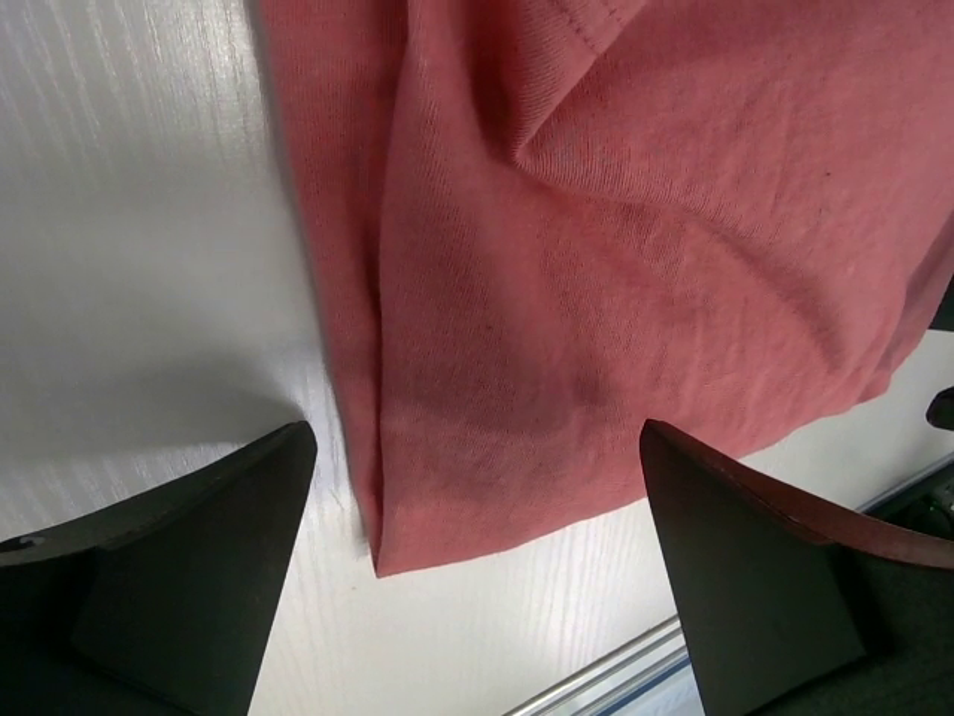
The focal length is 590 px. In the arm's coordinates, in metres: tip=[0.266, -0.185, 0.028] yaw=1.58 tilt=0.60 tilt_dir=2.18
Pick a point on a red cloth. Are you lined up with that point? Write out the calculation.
Red cloth: at (594, 217)
Where the gripper would land if lowered vertically: (460, 439)
Error right in the picture ≈ 0.038 m
Error up in the picture ≈ 0.051 m
Picture right, in the arm's axes = (cos(yaw), sin(yaw)) = (cos(1.58), sin(1.58)) = (-0.009, 1.000)
Picture up, in the arm's axes = (-sin(yaw), cos(yaw)) = (-1.000, -0.009)
Move = error right × picture right + error up × picture up = 0.038 × (-0.009, 1.000) + 0.051 × (-1.000, -0.009) = (-0.051, 0.038) m
Goal = tip + move = (0.266, -0.185) + (-0.051, 0.038) = (0.215, -0.147) m
Distance to move = √((-0.051)² + 0.038²) = 0.064 m
Lined up (within 0.02 m)? 0.064 ≥ 0.02, so no
